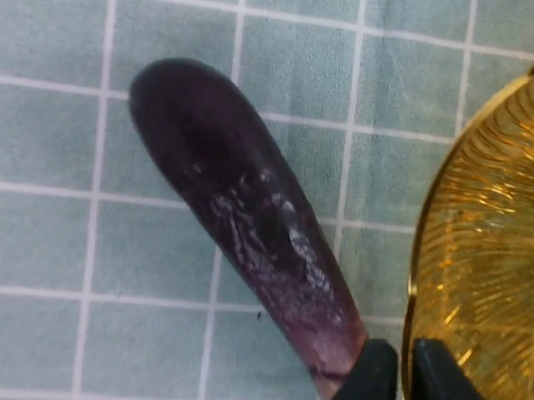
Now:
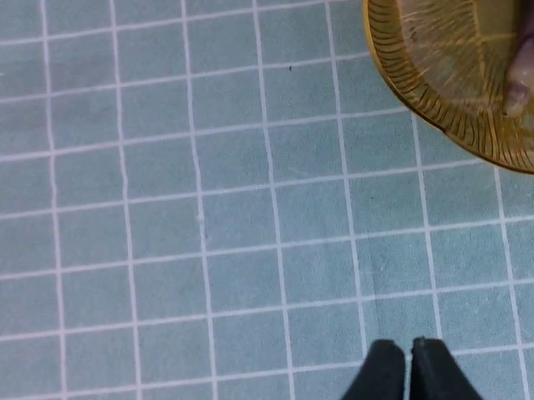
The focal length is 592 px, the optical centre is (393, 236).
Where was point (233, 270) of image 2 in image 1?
out of view
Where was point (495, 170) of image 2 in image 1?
out of view
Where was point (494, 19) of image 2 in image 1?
out of view
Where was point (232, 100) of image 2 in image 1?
[165, 350]
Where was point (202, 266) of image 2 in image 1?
out of view
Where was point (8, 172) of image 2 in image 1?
out of view
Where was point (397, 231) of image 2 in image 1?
out of view
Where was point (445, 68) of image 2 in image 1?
[487, 367]
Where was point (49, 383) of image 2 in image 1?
out of view
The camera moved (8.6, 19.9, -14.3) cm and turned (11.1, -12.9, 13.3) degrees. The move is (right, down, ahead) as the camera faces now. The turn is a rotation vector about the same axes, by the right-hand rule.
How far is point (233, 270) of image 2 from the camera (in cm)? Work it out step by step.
In image 1: out of view, so can't triangulate
Estimated depth ≈ 37.8 cm
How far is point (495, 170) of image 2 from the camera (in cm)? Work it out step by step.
In image 1: out of view, so can't triangulate
Estimated depth ≈ 37.5 cm
